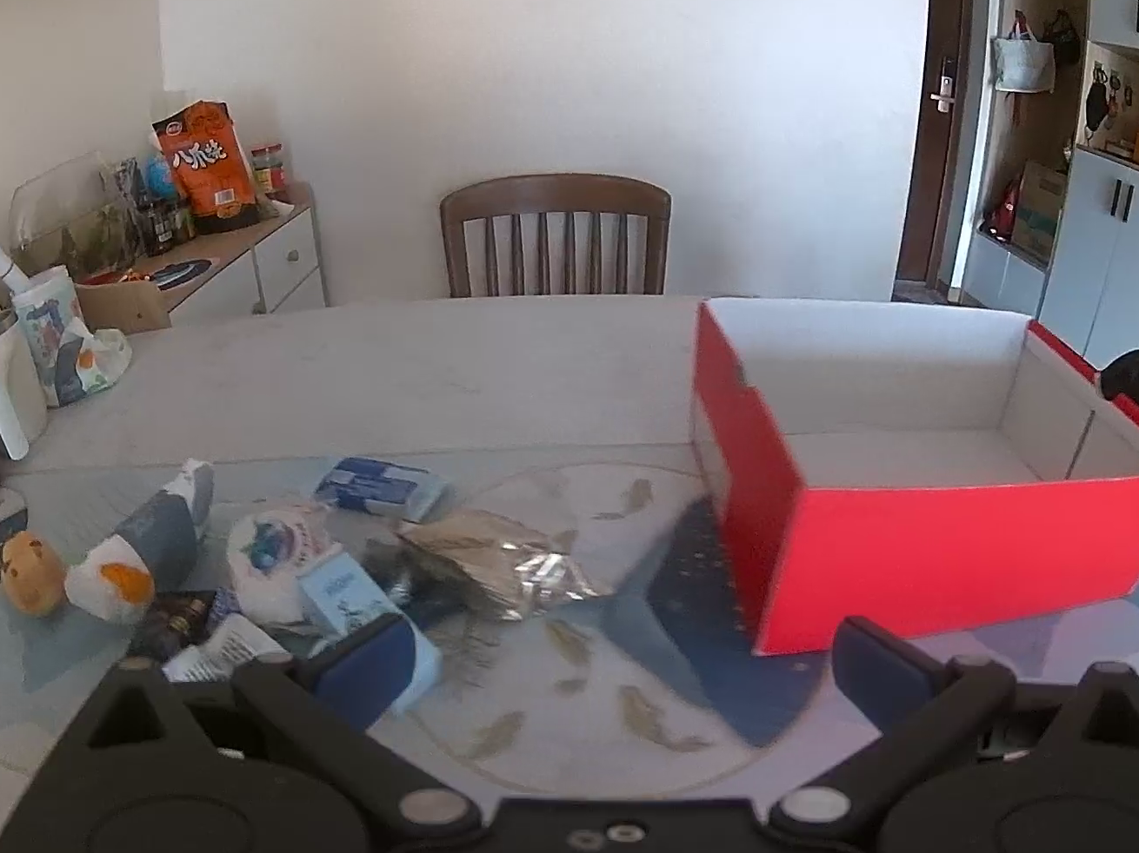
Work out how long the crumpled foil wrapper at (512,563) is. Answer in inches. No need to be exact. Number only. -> 4
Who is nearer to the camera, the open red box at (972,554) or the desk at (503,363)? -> open red box
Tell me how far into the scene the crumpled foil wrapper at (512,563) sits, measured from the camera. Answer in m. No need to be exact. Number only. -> 0.30
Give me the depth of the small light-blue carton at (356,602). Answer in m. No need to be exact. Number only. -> 0.28
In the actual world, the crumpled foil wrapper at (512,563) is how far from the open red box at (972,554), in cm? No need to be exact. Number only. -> 22
